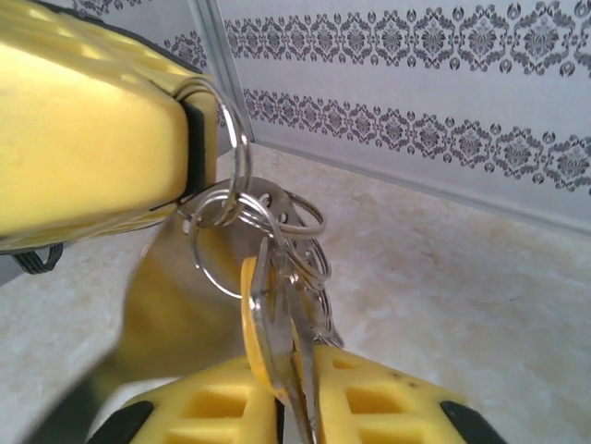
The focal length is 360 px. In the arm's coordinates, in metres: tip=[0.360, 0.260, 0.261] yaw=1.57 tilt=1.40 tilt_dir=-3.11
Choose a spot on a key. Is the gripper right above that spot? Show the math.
Key: at (266, 324)
Going straight down, the gripper lands at: (298, 363)
Offset right in the image ~ -0.001 m
Offset up in the image ~ -0.009 m, ignoring height (the point only appears above the landing spot because of the viewpoint)
Image right, in the arm's axes = (cos(yaw), sin(yaw)) = (cos(1.57), sin(1.57)) = (0.001, 1.000)
Image up, in the arm's axes = (-sin(yaw), cos(yaw)) = (-1.000, 0.001)
Move = offset right * image right + offset up * image up = -0.001 * (0.001, 1.000) + (-0.009) * (-1.000, 0.001) = (0.009, -0.001) m
New position = tip + move = (0.360, 0.260) + (0.009, -0.001) = (0.369, 0.259) m
Distance to move = sqrt(0.009**2 + (-0.001)**2) = 0.009 m
Lined up (within 0.02 m)? 0.009 < 0.02, so yes
